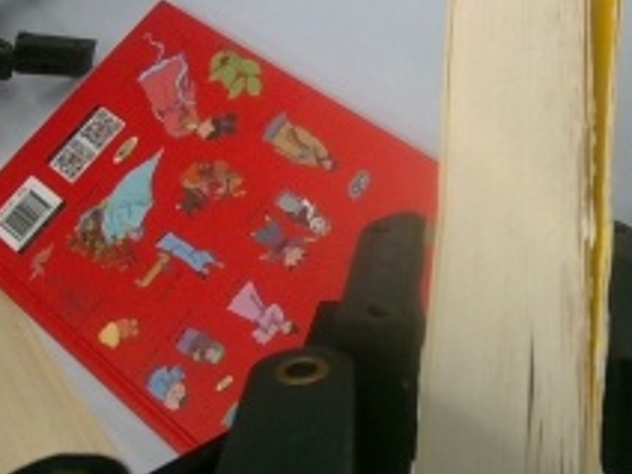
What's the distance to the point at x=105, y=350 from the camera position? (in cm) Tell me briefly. The camera sees the point at x=105, y=350 at a depth of 32.6 centimeters.
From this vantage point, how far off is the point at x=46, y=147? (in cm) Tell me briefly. The point at x=46, y=147 is at a depth of 38.1 centimeters.
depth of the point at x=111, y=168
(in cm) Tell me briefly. Looking through the camera, the point at x=111, y=168 is about 36.2 centimeters away.
